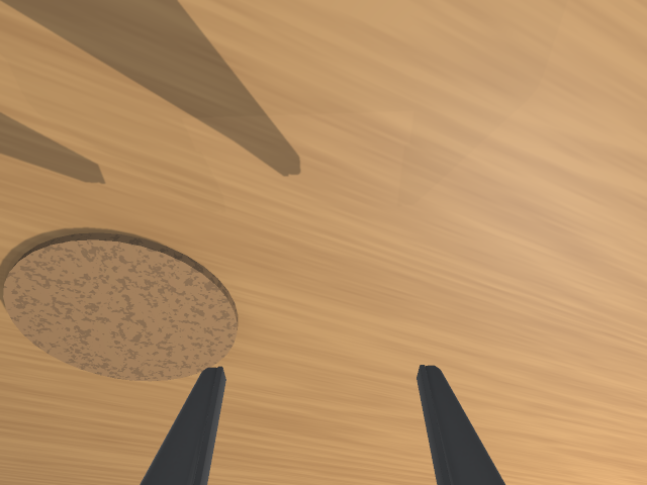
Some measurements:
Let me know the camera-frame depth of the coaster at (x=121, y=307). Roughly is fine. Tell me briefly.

I'd say 175 millimetres.

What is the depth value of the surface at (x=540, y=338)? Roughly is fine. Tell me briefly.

It's 209 millimetres away.

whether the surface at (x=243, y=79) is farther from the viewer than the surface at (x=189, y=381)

No.

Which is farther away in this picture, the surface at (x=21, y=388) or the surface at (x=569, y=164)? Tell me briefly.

The surface at (x=21, y=388) is the more distant one.

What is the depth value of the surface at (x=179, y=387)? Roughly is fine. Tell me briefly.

Roughly 225 millimetres.

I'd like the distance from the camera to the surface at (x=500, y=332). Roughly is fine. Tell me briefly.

Its depth is about 204 millimetres.

